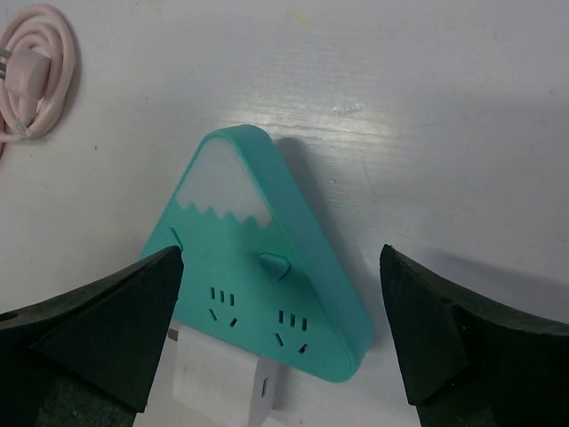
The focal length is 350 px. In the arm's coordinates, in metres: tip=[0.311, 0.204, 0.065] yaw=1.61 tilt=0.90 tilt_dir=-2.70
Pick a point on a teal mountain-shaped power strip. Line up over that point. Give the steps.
Teal mountain-shaped power strip: pixel (268, 288)
Where the gripper would land: (290, 251)
Gap right in the picture ~ -0.014 m
Gap up in the picture ~ -0.019 m
Picture right, in the arm's axes = (cos(yaw), sin(yaw)) = (cos(1.61), sin(1.61)) = (-0.039, 0.999)
Picture up, in the arm's axes = (-sin(yaw), cos(yaw)) = (-0.999, -0.039)
Move = gap right * picture right + gap up * picture up = -0.014 * (-0.039, 0.999) + (-0.019) * (-0.999, -0.039) = (0.020, -0.013) m
Goal = tip + move = (0.311, 0.204) + (0.020, -0.013) = (0.331, 0.191) m
Length of the move = sqrt(0.020**2 + (-0.013)**2) = 0.024 m
Lined up already (within 0.02 m)? 0.024 >= 0.02, so no
